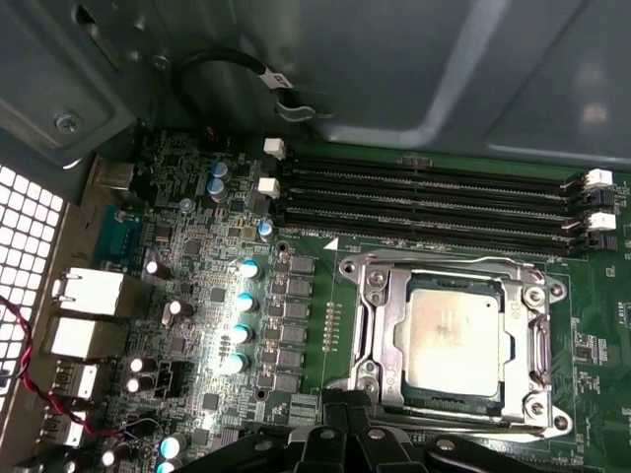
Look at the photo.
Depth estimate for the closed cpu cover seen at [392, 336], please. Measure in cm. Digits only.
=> 16.7
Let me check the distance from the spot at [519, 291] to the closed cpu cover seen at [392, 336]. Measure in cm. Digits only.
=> 5.9
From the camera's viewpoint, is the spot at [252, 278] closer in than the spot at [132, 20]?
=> no
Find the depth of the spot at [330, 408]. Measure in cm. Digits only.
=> 13.1
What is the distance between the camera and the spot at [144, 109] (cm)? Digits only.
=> 15.5
